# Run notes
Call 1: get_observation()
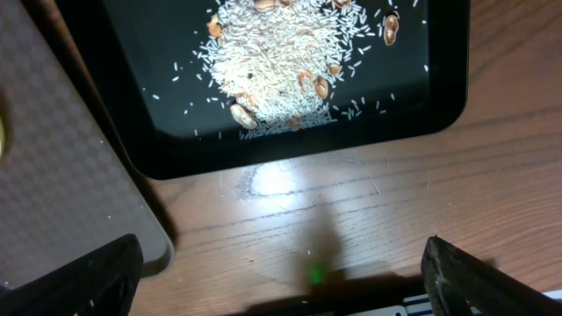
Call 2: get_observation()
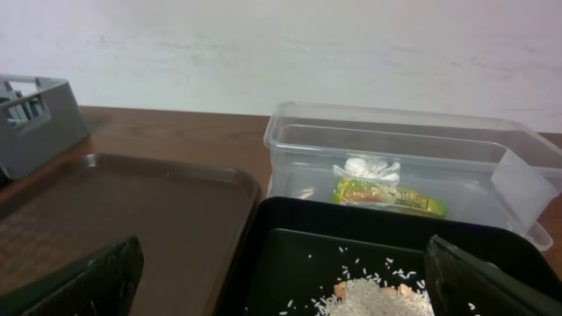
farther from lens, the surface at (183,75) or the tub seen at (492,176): The surface at (183,75)
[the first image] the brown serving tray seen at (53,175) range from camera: 30.2 cm
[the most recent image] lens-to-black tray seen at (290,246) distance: 31.5 cm
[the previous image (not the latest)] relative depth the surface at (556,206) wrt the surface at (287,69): 4.7 cm
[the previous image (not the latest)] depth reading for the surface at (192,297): 37.3 cm
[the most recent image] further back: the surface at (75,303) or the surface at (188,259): The surface at (188,259)
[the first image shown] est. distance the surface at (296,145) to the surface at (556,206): 27.1 cm
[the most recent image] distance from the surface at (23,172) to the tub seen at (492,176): 62.8 cm
